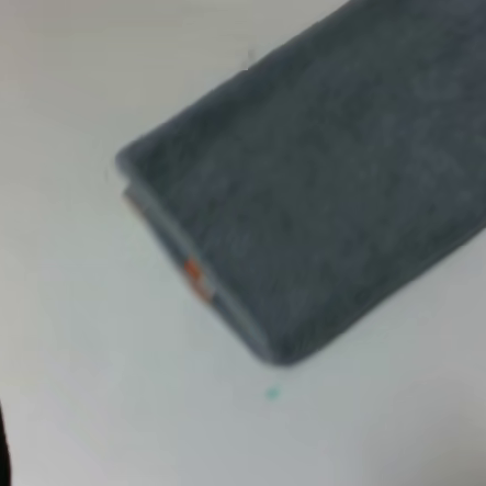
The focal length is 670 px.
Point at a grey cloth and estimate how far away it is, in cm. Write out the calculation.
Position in the image: (325, 176)
Endpoints: (304, 34), (458, 245)
Size in pixels = sqrt((458 - 304)^2 + (245 - 34)^2) = 261 px
Real size: about 18.4 cm
Distance from the camera = focal length * real size / size in pixels = 670 * 18.4 / 261 = 47.2 cm
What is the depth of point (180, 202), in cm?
44.0
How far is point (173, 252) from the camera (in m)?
0.439
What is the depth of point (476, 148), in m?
0.446
